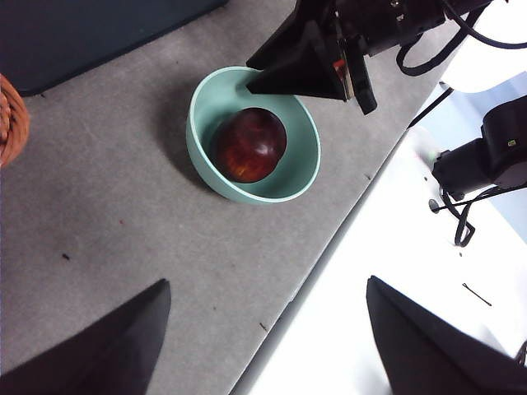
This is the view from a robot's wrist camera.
* **the glossy dark maroon plum lateral offset from the fingertips:** left 1.7cm
* **the bowl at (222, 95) up/down from approach axis (gripper frame):** up 4.1cm
* **depth to the bowl:** 32.4cm
* **the bowl sideways correction:** left 4.2cm
* **the glossy dark maroon plum depth along approach from the gripper tips:** 18.4cm
